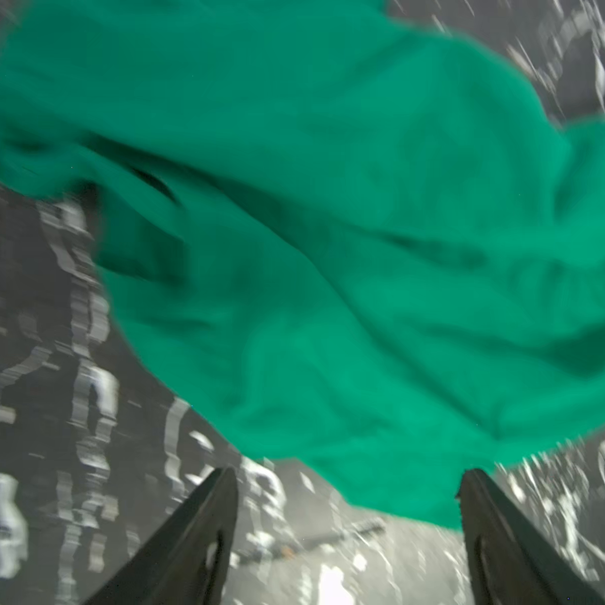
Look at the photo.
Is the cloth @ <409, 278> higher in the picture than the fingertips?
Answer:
yes
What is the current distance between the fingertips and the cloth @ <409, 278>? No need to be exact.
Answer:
14 cm
